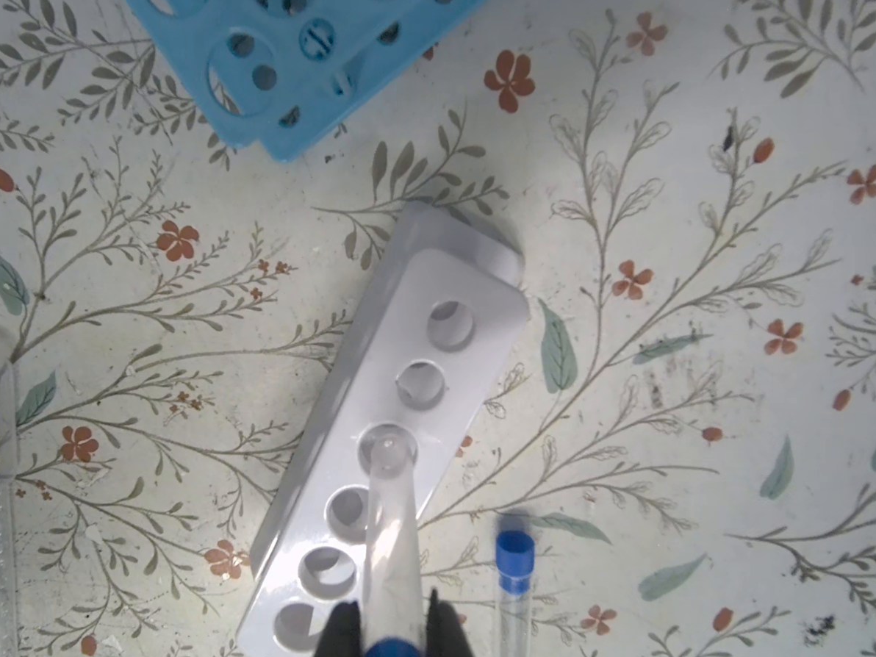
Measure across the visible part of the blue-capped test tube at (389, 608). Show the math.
Actual size ≈ 1.1 cm
Edges: (362, 608), (422, 608)
Size in the image = 422 − 362 = 60 px
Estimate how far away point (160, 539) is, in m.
0.211
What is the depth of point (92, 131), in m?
0.171
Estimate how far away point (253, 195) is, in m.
0.176
